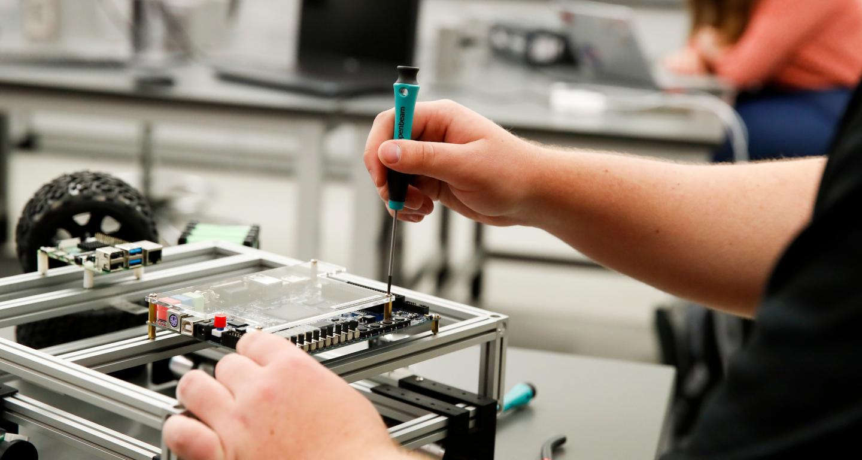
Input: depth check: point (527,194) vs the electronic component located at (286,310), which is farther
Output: That would be point (527,194).
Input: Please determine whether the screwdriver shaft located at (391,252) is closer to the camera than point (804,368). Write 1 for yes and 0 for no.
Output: 0
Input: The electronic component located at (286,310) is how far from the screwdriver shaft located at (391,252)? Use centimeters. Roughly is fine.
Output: roughly 11 cm
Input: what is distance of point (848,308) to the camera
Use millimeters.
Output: I'd estimate 635 mm.
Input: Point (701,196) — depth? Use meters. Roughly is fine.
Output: Its depth is about 1.10 m.
